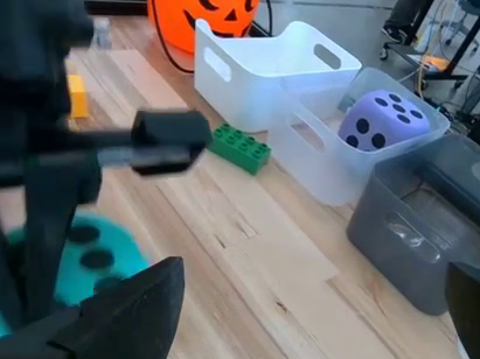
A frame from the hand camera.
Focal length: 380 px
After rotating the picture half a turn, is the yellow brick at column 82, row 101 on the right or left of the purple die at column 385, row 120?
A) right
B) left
A
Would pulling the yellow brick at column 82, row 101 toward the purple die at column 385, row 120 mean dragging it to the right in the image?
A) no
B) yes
B
